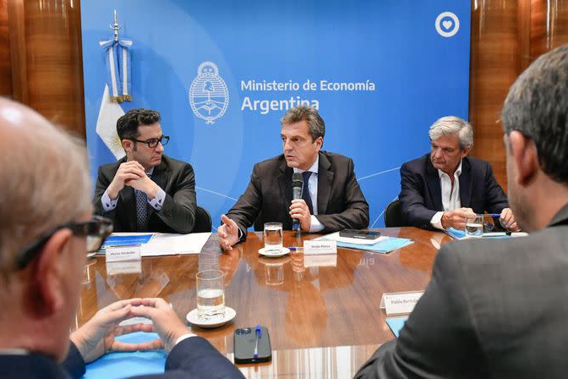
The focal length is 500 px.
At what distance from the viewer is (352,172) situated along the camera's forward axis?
3549 millimetres

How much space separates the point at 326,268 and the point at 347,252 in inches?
12.3

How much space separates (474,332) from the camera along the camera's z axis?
0.78 m

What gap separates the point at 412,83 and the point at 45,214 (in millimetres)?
4439

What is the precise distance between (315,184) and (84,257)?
2810 millimetres

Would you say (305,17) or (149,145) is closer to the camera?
(149,145)

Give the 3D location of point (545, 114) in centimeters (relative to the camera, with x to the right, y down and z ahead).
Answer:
(52, -15, 98)

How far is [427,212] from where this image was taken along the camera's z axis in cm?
311

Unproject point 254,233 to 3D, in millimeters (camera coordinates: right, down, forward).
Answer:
(-178, 267, 3055)

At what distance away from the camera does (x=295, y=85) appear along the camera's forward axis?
460 centimetres

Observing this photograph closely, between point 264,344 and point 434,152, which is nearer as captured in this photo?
point 264,344

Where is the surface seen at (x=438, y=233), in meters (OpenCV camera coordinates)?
(0.91, 0.26, 2.92)

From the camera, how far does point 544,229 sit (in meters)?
0.89

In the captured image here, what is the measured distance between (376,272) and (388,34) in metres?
3.10

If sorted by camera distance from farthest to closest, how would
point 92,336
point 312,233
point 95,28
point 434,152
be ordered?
point 95,28, point 434,152, point 312,233, point 92,336

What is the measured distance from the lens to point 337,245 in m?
2.62

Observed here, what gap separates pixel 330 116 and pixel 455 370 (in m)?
3.95

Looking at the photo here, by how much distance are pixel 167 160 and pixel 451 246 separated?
2.96 meters

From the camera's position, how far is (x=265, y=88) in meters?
4.59

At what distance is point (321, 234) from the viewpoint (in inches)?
115

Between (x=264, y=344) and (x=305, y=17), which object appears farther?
(x=305, y=17)

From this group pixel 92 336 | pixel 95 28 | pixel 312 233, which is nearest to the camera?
pixel 92 336

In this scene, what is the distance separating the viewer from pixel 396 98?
4.68 metres
